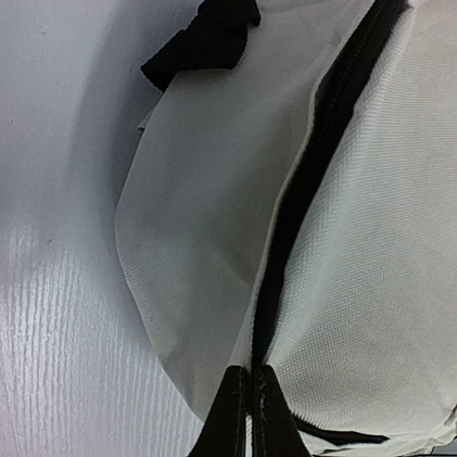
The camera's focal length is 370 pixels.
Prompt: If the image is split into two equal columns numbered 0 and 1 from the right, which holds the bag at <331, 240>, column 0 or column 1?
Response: column 0

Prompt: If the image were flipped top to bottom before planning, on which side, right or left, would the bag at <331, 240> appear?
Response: right

